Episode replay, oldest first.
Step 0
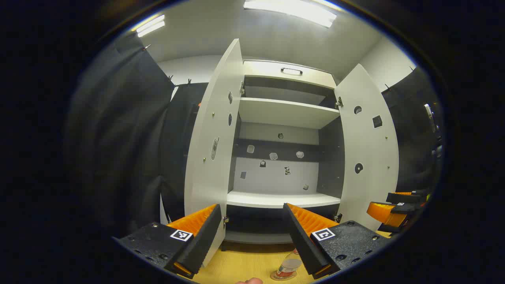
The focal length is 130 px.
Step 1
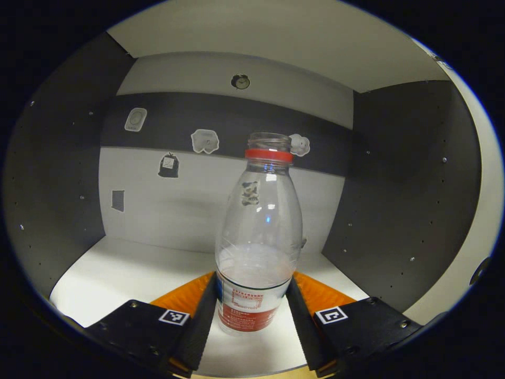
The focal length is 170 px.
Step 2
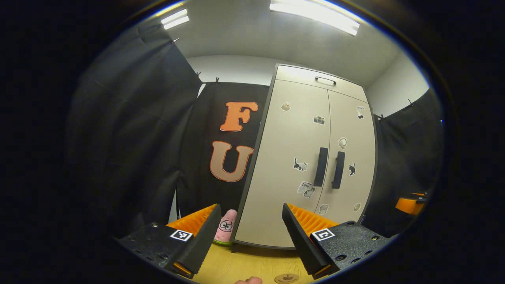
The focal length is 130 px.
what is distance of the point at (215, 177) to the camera approx. 36.7 inches
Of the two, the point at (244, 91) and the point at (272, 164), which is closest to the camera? the point at (272, 164)
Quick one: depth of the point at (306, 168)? approx. 16.2 inches
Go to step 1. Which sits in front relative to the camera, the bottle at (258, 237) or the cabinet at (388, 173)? the bottle
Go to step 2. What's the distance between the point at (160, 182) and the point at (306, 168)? approx. 33.8 inches
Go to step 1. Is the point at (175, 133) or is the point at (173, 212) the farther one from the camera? the point at (173, 212)
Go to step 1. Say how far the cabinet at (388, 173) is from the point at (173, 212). approx. 14.6 inches
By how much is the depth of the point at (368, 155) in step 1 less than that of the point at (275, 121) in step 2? 8.6 inches
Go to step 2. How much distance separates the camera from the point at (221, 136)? approx. 38.4 inches
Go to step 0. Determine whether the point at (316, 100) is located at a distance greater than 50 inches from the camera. nope
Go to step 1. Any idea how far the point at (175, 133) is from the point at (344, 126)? approx. 12.4 inches
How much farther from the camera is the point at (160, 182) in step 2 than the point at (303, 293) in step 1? 21.6 inches
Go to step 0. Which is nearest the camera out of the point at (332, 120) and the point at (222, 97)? the point at (222, 97)
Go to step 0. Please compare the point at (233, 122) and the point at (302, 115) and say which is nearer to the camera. the point at (233, 122)
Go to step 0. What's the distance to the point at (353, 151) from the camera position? approx. 14.3 inches
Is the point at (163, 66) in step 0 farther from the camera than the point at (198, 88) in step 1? yep
